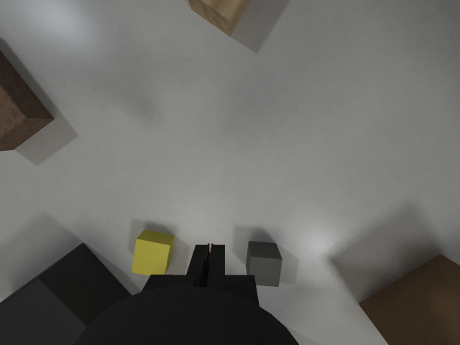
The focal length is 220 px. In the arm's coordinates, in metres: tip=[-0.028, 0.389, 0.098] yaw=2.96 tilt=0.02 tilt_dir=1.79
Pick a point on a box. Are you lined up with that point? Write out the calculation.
Box: at (419, 306)
Where the gripper would land: (220, 193)
Error right in the image ≈ 0.184 m
Error up in the image ≈ -0.097 m
Image right, in the arm's axes = (cos(yaw), sin(yaw)) = (cos(2.96), sin(2.96)) = (-0.984, 0.181)
Image up, in the arm's axes = (-sin(yaw), cos(yaw)) = (-0.181, -0.984)
Move = error right × image right + error up × image up = 0.184 × (-0.984, 0.181) + (-0.097) × (-0.181, -0.984) = (-0.163, 0.129) m
Target = tip + move = (-0.028, 0.389) + (-0.163, 0.129) = (-0.191, 0.518) m
Distance to move = √((-0.163)² + 0.129²) = 0.208 m
Lined up (within 0.02 m)? 0.208 ≥ 0.02, so no
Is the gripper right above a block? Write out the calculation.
Block: at (264, 263)
Where the gripper would land: (220, 193)
Error right in the image ≈ 0.040 m
Error up in the image ≈ -0.057 m
Image right, in the arm's axes = (cos(yaw), sin(yaw)) = (cos(2.96), sin(2.96)) = (-0.984, 0.181)
Image up, in the arm's axes = (-sin(yaw), cos(yaw)) = (-0.181, -0.984)
Move = error right × image right + error up × image up = 0.040 × (-0.984, 0.181) + (-0.057) × (-0.181, -0.984) = (-0.029, 0.063) m
Target = tip + move = (-0.028, 0.389) + (-0.029, 0.063) = (-0.057, 0.452) m
Distance to move = √((-0.029)² + 0.063²) = 0.069 m
Lined up (within 0.02 m)? 0.069 ≥ 0.02, so no
